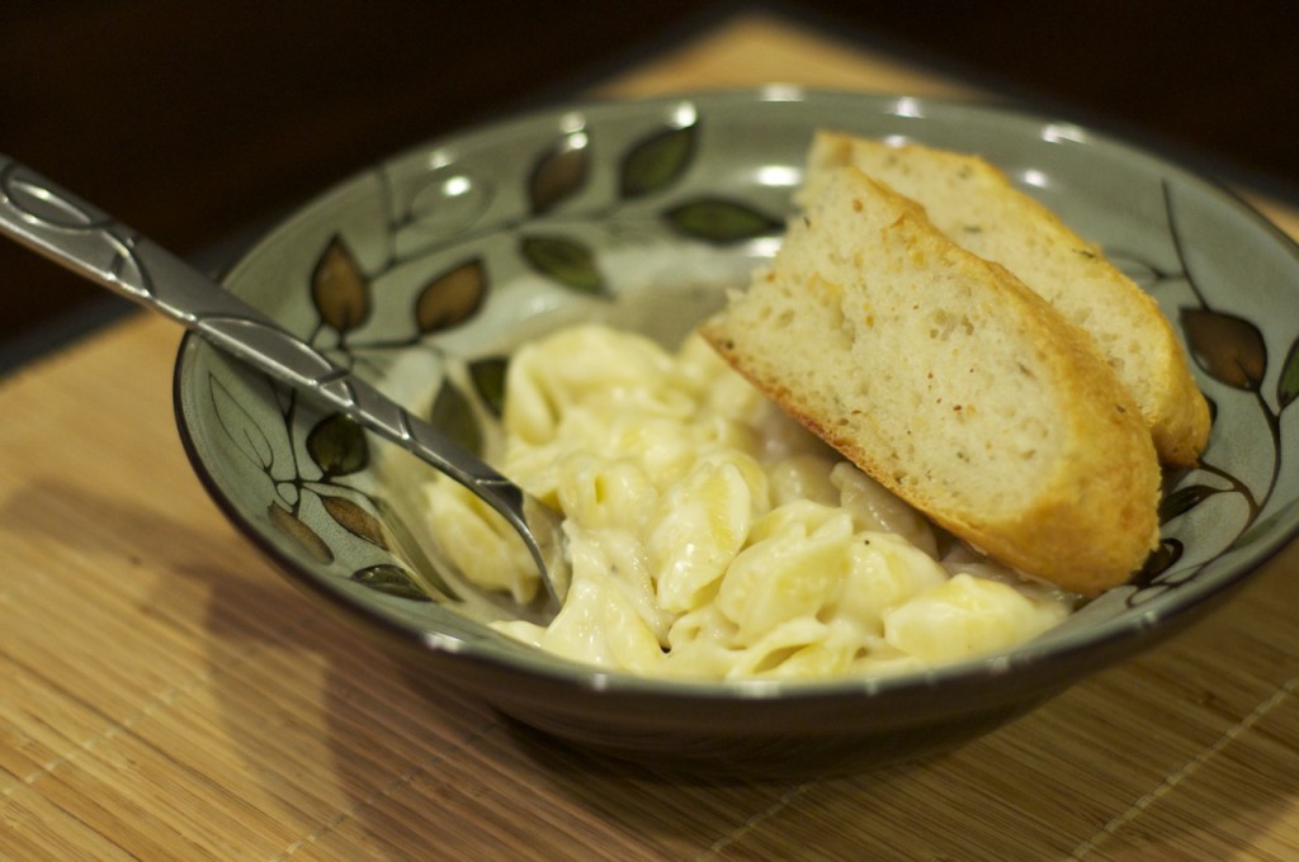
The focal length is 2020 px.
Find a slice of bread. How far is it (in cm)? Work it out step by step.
Location: (952, 385)
Opposite edges: (783, 250), (1149, 549)
Size in pixels = √((1149 − 783)² + (549 − 250)²) = 473 px
Physical size ≈ 8.8 cm
Distance from the camera = focal length × physical size / size in pixels = 2020 × 8.8 / 473 = 37.6 cm
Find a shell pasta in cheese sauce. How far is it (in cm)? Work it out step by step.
Location: (718, 527)
Opposite edges: (505, 449), (1030, 636)
Size in pixels = √((1030 − 505)² + (636 − 449)²) = 557 px
Physical size ≈ 10.7 cm
Distance from the camera = focal length × physical size / size in pixels = 2020 × 10.7 / 557 = 38.8 cm
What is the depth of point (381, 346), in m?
0.439
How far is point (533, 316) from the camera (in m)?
0.469
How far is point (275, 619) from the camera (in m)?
0.411
